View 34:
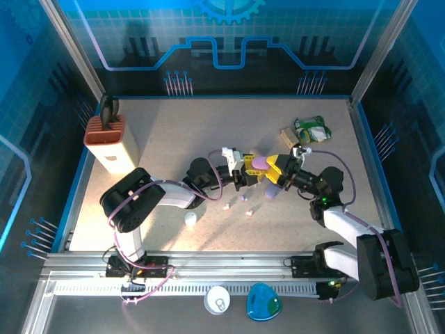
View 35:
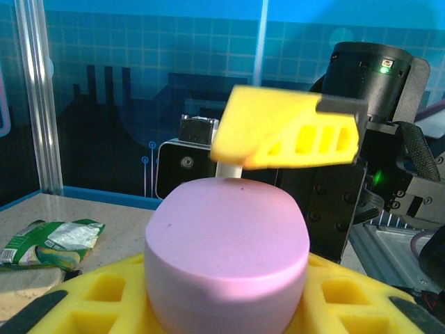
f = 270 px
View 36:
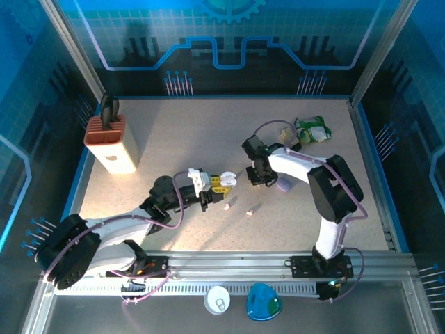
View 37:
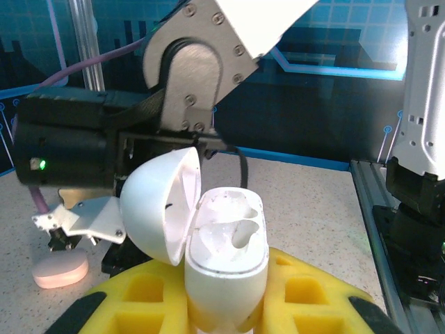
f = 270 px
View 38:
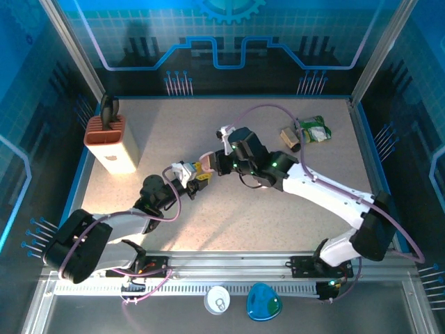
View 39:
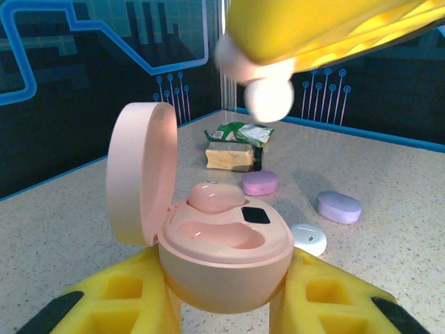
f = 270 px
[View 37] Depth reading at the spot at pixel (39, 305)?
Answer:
0.300 m
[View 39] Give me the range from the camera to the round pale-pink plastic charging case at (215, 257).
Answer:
0.062 m
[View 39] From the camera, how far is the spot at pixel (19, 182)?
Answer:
0.497 m
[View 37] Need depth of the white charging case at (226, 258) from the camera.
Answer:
0.060 m
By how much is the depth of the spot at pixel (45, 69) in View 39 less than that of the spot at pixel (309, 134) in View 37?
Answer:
0.203 m
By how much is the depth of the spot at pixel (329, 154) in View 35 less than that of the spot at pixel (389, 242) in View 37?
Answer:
0.288 m
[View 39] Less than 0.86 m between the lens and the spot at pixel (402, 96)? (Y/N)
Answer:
Y
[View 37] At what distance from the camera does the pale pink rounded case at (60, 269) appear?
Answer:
0.317 m
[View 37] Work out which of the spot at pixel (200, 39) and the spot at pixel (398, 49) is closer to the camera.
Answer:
the spot at pixel (200, 39)
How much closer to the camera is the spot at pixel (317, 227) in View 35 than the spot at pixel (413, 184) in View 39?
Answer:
0.304 m
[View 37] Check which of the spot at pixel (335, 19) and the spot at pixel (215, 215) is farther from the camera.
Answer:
the spot at pixel (335, 19)
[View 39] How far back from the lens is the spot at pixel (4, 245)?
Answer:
0.355 m
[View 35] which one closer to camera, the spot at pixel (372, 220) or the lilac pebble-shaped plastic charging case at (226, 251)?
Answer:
the lilac pebble-shaped plastic charging case at (226, 251)
